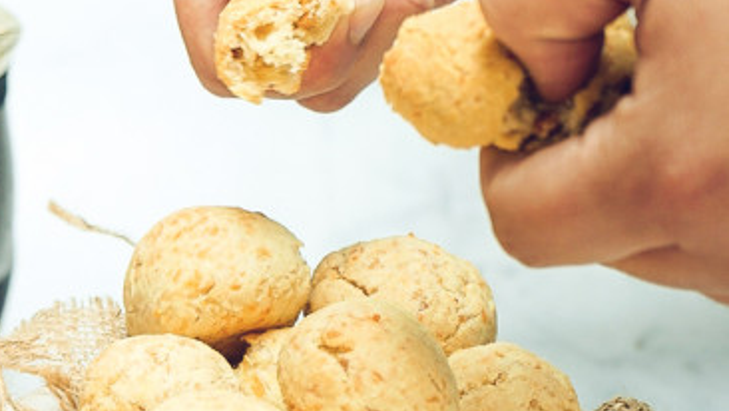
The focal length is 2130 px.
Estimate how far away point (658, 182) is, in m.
0.432
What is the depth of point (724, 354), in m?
0.715
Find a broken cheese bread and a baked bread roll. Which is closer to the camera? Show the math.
Broken cheese bread: pixel (293, 14), depth ≈ 54.4 cm
Baked bread roll: pixel (490, 82), depth ≈ 45.3 cm
Depths: 45.3 < 54.4
Closer: baked bread roll
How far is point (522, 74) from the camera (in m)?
0.455
